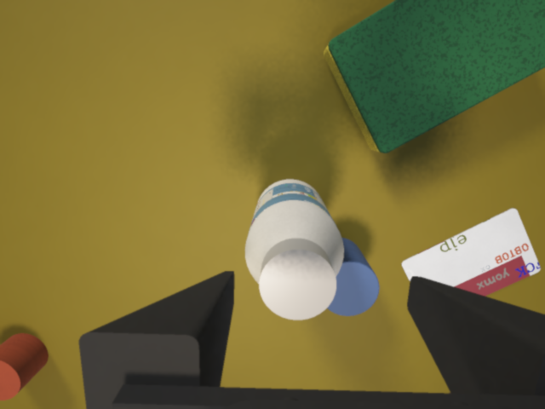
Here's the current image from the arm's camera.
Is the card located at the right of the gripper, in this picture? Yes
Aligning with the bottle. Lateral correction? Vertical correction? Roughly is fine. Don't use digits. Left by one centimetre / up by two centimetres
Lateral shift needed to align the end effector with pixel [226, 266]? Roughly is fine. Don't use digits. Left by five centimetres
